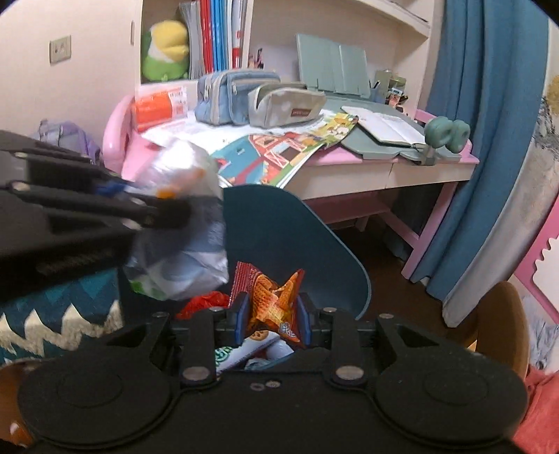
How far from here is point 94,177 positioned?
117 mm

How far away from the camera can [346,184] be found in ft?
1.649

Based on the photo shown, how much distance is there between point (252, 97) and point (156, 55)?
13.83 inches

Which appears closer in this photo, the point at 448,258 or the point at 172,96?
the point at 172,96

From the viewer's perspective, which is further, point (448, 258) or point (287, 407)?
point (448, 258)

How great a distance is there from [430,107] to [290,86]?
0.813 m

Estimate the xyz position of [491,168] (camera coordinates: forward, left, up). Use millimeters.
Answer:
(683, -799, 249)

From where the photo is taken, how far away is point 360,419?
0.131 ft

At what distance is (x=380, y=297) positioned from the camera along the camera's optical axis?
1095 mm

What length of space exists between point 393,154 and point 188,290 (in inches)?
19.14

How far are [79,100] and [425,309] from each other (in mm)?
1613

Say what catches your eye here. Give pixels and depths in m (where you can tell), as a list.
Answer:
- open teal bin [297,238]: 0.323 m
- pink desk [349,167]: 0.473 m
- orange snack wrapper [274,300]: 0.131 m
- brown chair [503,321]
- teal zigzag cushion [59,314]: 0.470 m

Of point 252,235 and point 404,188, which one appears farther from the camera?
point 404,188

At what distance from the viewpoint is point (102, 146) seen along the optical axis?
33.1 cm

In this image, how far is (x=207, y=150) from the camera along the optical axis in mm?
364

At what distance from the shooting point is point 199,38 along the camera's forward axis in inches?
19.10

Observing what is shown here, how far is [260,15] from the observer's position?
1.990 ft

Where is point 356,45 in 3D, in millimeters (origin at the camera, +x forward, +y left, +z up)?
(792, -330, 758)
